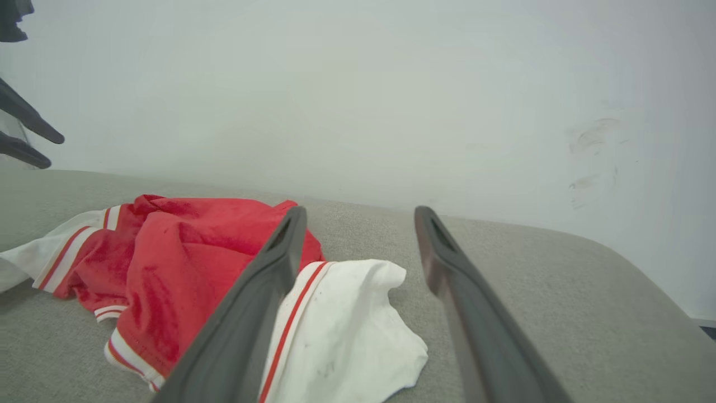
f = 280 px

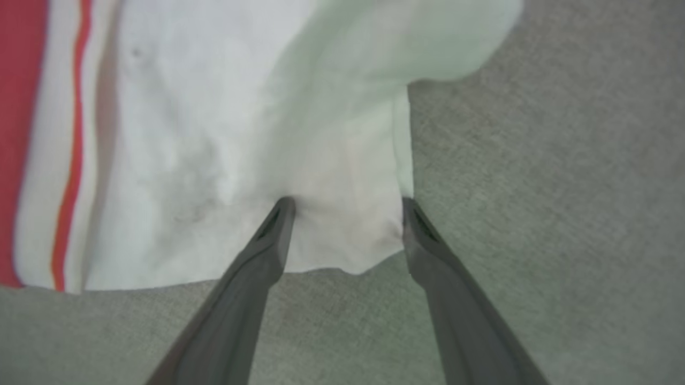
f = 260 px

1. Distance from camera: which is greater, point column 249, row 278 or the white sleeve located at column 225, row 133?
The white sleeve located at column 225, row 133
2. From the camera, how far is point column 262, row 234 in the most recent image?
0.087 meters
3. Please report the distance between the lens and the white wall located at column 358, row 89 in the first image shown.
0.518 meters
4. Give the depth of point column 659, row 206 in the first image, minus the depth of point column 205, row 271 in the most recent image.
0.414 meters
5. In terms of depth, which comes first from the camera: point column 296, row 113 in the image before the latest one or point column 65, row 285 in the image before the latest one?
Point column 65, row 285 in the image before the latest one
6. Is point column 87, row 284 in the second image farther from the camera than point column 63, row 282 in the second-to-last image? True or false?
False
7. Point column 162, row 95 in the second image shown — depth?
0.091 meters
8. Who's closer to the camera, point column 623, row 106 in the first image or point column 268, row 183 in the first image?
Point column 623, row 106 in the first image
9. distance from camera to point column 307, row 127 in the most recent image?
0.092 meters
